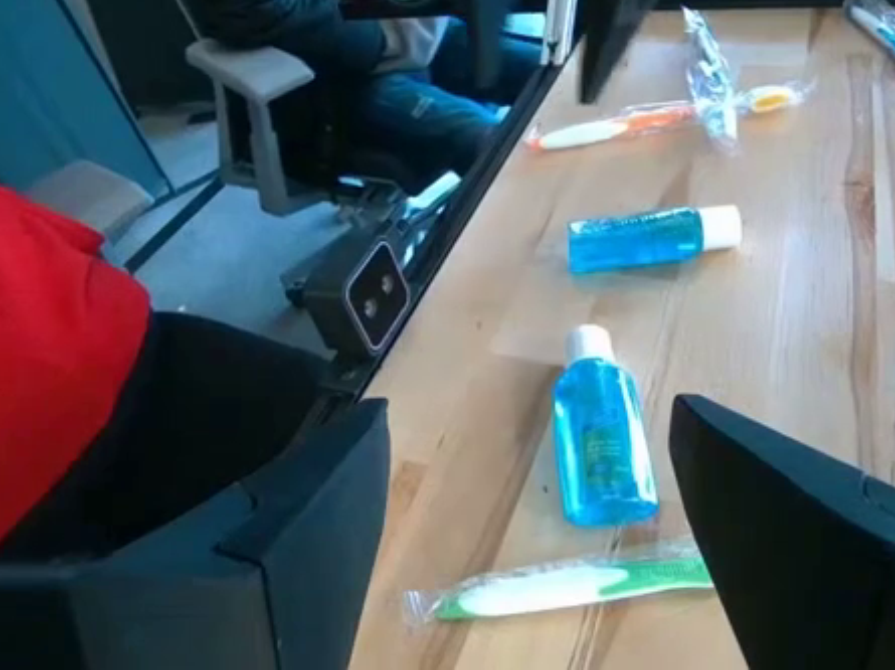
### In the left-right direction, how far is the toothbrush at (x=558, y=588) from the fingers? Answer in millimetres.
17 millimeters to the right

### quick one: wrist camera frame, up or down for the fingers to point at the toothbrush at (x=558, y=588)
down

### Distance from the jaw tips to the toothbrush at (x=558, y=588) along the approach axis? Answer in millimetres.
87 millimeters

